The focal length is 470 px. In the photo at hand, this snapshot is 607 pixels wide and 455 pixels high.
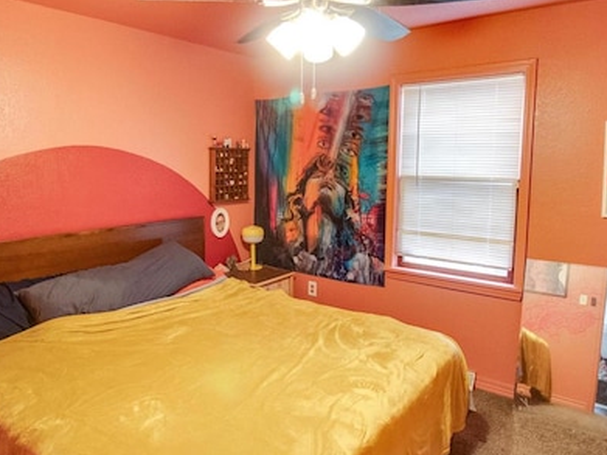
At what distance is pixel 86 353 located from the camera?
6.84ft

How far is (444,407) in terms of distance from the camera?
2.25 meters

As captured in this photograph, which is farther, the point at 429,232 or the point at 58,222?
the point at 429,232

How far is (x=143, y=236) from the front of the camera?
3.23m

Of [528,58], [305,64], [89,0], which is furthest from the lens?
[305,64]

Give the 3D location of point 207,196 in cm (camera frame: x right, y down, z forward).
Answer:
(-80, -25, 378)

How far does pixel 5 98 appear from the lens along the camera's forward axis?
2.46 m

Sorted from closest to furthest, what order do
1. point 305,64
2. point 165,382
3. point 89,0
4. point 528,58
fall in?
point 165,382
point 89,0
point 528,58
point 305,64

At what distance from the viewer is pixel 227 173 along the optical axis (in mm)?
3888

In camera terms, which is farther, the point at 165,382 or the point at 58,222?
the point at 58,222

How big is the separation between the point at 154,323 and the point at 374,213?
1.88 m

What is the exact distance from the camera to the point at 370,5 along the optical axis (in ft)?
6.22

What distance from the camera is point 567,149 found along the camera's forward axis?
9.79 ft

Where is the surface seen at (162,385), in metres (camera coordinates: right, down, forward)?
(-0.58, 0.64, 1.85)

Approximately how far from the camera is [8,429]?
5.08 ft

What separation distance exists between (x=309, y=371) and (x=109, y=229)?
176 cm

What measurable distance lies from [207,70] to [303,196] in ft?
4.22

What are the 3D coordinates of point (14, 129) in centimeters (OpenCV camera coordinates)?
(-166, -56, 252)

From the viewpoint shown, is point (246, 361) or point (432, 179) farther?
point (432, 179)

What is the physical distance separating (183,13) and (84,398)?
2.22m

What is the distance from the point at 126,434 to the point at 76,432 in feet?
0.56

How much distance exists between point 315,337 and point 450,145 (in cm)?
178

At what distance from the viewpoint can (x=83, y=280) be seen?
2568 millimetres
